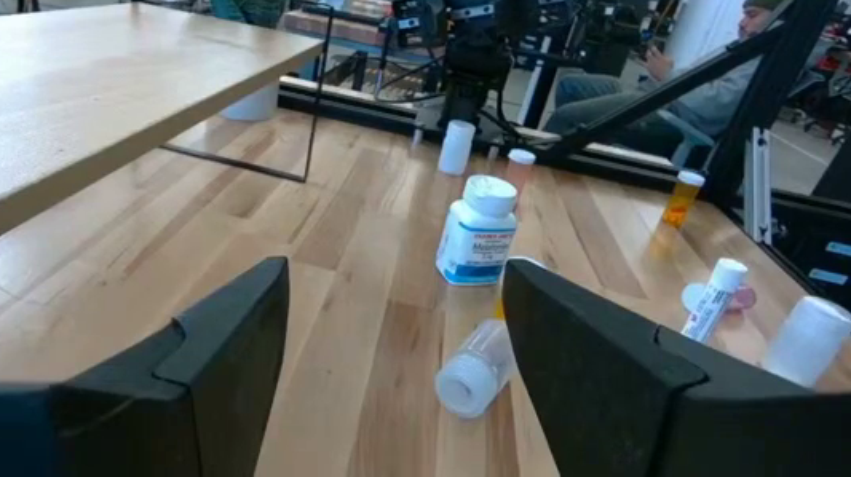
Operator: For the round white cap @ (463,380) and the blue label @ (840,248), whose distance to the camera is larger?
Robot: the blue label
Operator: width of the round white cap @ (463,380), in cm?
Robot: 3.1 centimetres
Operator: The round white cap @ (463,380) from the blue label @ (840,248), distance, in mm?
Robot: 711 millimetres
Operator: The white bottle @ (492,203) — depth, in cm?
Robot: 20.9 centimetres
